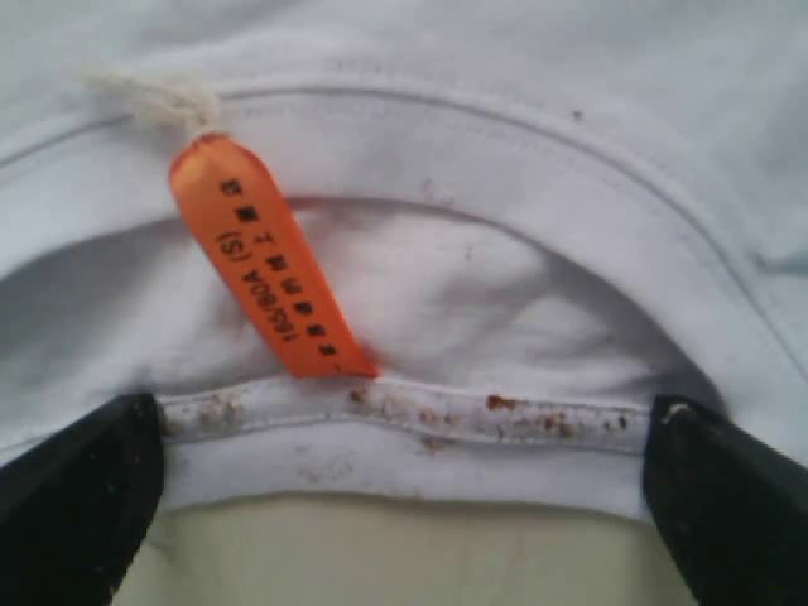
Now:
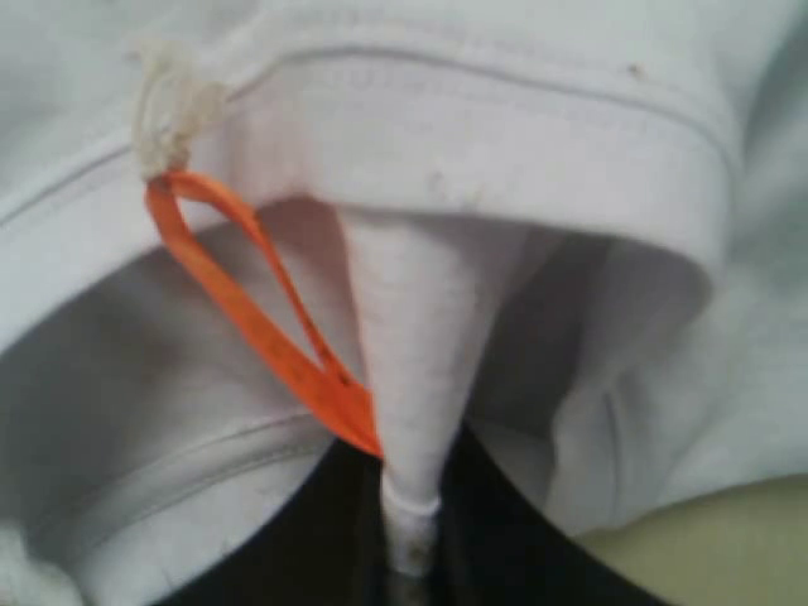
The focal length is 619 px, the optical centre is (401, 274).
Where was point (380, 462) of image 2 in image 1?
on the gripper
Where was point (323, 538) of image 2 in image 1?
on the gripper
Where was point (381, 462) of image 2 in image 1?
on the gripper
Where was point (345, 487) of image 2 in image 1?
on the gripper
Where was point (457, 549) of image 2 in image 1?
on the gripper
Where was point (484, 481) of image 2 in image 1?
on the gripper
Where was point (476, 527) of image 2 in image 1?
on the gripper
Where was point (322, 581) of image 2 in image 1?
on the gripper
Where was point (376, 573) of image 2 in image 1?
on the gripper
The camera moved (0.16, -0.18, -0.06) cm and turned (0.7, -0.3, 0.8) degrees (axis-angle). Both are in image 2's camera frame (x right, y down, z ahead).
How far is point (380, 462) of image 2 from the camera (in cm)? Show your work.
Same point in image 1: it moves with the camera, so can't triangulate
Estimated depth ≈ 8.9 cm
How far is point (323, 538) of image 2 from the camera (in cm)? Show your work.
Same point in image 1: it moves with the camera, so can't triangulate
Estimated depth ≈ 7.1 cm
